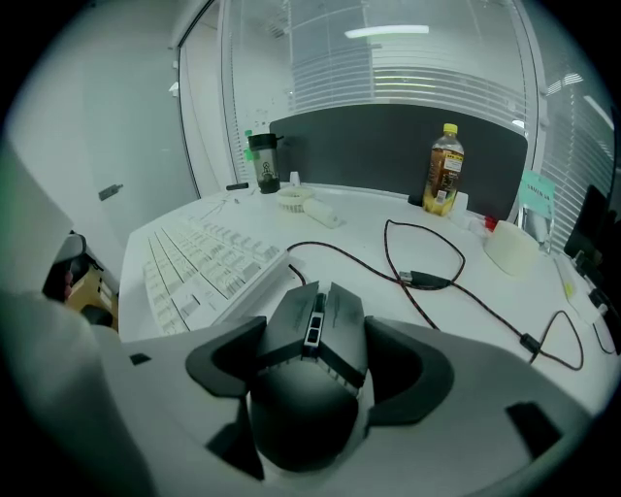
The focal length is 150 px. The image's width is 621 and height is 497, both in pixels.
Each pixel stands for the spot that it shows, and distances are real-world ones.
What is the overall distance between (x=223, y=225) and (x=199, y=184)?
1663 millimetres

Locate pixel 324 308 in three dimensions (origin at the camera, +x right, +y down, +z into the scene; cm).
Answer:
(0.8, 4.7, 11.0)

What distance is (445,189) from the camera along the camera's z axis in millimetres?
239

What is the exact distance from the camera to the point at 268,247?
139 mm

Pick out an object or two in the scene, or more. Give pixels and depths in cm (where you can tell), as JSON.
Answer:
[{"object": "dark partition", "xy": [389, 146], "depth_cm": 31.3}, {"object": "black computer mouse", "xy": [309, 388]}]

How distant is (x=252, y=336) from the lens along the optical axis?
0.082 m

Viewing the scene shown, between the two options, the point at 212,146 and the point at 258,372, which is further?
the point at 212,146

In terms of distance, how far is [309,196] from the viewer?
0.302 metres

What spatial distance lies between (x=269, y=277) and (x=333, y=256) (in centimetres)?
8.5

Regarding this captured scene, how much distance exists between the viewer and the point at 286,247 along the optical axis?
20.5 centimetres

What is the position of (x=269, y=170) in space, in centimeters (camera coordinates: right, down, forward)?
(-15.0, -26.0, 44.6)

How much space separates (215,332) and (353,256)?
155 mm

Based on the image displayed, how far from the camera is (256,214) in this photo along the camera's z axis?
1.054 ft

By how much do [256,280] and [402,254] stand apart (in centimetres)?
17.6

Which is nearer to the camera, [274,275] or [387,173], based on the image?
[274,275]

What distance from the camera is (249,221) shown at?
0.287 metres

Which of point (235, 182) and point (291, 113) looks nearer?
point (291, 113)

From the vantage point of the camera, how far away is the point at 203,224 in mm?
207
